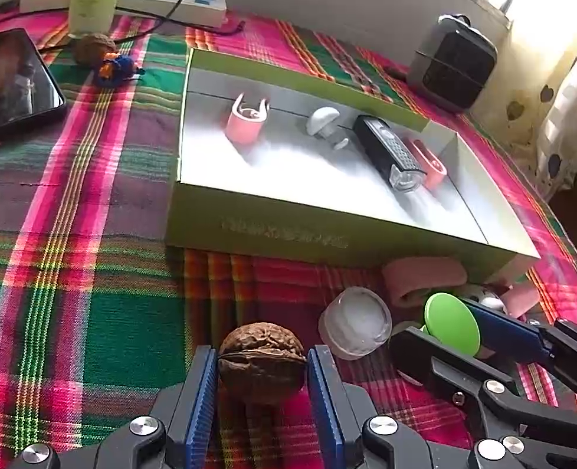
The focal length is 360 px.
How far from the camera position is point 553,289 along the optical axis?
26.9cm

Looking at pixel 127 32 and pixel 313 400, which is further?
pixel 127 32

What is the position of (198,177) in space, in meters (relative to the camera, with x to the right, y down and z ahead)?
(-0.046, -0.030, 0.183)

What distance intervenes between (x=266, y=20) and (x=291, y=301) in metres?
0.466

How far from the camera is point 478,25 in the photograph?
2.013 ft

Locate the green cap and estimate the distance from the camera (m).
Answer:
(452,315), 0.145 m

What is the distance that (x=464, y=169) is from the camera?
29.2 cm

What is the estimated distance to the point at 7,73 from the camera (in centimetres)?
17.5

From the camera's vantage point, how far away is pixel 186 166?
0.607 ft

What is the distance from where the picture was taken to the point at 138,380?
4.28 inches

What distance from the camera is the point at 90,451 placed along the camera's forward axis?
0.206ft

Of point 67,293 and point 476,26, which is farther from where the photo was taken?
point 476,26

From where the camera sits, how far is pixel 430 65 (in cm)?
43.4

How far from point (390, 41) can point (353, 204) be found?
1.849ft

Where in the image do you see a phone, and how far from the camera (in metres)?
(2,85), 0.167 metres

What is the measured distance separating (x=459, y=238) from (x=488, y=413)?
0.328 ft

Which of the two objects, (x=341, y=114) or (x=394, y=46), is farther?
(x=394, y=46)

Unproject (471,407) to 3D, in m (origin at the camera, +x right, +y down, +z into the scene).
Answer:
(0.064, 0.057, 0.103)

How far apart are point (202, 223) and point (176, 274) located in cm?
2.4

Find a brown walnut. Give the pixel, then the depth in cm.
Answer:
(262,365), 10.7 cm
